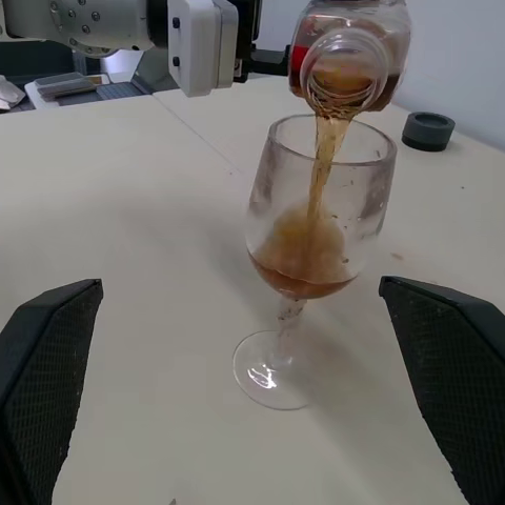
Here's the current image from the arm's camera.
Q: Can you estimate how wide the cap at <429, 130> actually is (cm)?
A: 6.1 cm
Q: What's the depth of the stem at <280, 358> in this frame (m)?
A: 0.301 m
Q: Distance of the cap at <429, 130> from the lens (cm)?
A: 58.4 cm
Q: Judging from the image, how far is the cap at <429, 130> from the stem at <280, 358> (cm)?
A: 46.2 cm
